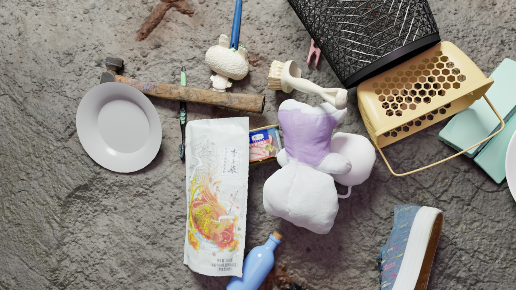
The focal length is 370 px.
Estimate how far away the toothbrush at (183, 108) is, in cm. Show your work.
Opposite edges: (183, 66), (182, 160)
Real span across the view ≈ 18.2 cm
Apparent span = √((183 - 182)² + (160 - 66)²) = 94 px
Depth = focal length × real span / apparent span = 370 × 18.2 / 94 = 71.6 cm
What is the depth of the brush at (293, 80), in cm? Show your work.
Opposite edges: (269, 71), (347, 93)
Real span across the view ≈ 12.9 cm
Apparent span = √((347 - 269)² + (93 - 71)²) = 81 px
Depth = focal length × real span / apparent span = 370 × 12.9 / 81 = 58.9 cm
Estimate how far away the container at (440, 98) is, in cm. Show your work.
Opposite edges: (370, 140), (492, 78)
Real span across the view ≈ 22.4 cm
Apparent span = √((492 - 370)² + (140 - 78)²) = 137 px
Depth = focal length × real span / apparent span = 370 × 22.4 / 137 = 60.5 cm
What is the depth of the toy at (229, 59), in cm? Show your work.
Opposite edges: (224, 34), (224, 91)
Real span across the view ≈ 10.9 cm
Apparent span = 91 - 34 = 57 px
Depth = focal length × real span / apparent span = 370 × 10.9 / 57 = 70.8 cm
